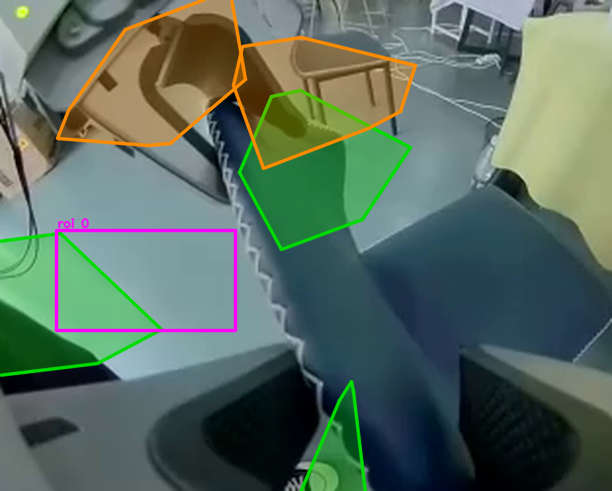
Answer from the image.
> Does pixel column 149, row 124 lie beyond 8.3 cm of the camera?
yes
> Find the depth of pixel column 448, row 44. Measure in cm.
approximately 181.1 cm
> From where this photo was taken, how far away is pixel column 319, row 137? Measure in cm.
approximately 19.7 cm
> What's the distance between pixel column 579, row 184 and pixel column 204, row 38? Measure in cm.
approximately 74.8 cm
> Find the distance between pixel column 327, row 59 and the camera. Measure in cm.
approximately 104.0 cm
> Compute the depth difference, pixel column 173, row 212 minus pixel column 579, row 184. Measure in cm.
approximately 94.9 cm
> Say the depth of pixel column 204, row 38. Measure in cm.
approximately 15.7 cm
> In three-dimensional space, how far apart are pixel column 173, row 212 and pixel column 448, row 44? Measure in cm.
approximately 227.9 cm
